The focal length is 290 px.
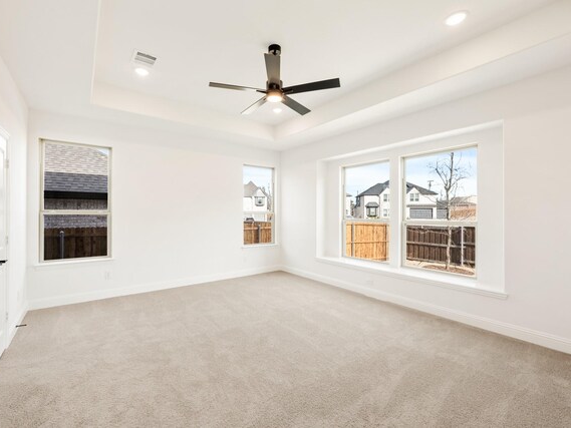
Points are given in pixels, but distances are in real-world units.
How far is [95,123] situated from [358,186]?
4.44 metres

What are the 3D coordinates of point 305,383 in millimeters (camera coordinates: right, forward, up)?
(151, 2300, -1325)

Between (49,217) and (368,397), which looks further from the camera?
(49,217)

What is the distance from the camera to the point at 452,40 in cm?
295

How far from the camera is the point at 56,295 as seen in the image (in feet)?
13.1

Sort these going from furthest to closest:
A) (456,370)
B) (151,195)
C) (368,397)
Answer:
1. (151,195)
2. (456,370)
3. (368,397)

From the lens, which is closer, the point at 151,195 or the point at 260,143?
the point at 151,195

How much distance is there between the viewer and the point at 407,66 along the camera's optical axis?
3.44 metres

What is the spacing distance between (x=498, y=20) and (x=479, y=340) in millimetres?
3066

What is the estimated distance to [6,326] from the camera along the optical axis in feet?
9.09

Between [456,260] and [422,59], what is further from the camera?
[456,260]

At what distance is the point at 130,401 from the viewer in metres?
2.02

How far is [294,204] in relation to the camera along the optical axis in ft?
20.5

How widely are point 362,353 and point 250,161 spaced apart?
4.31 m

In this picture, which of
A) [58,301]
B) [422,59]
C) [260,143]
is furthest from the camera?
[260,143]

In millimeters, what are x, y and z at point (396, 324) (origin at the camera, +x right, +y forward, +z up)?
(1318, 3553, -1315)

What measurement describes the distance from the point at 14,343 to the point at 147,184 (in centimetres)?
268

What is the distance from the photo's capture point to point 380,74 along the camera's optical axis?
3.64 metres

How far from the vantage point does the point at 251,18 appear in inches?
102

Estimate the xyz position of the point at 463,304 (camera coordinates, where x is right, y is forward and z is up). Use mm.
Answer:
(2138, 3638, -1092)

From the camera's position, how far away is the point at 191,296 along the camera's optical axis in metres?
4.57

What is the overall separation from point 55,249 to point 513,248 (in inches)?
235

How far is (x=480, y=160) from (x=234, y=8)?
10.7 ft
